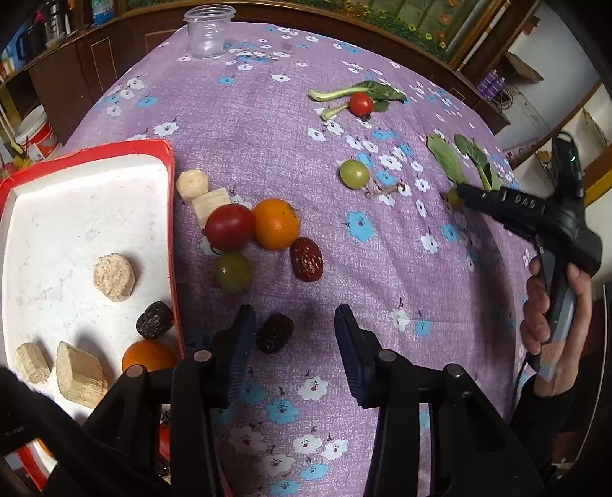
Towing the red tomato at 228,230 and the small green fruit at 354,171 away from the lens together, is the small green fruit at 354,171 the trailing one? No
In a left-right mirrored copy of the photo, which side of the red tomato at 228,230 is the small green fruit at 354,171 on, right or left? Left
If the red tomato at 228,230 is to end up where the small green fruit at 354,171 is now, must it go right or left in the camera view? Right
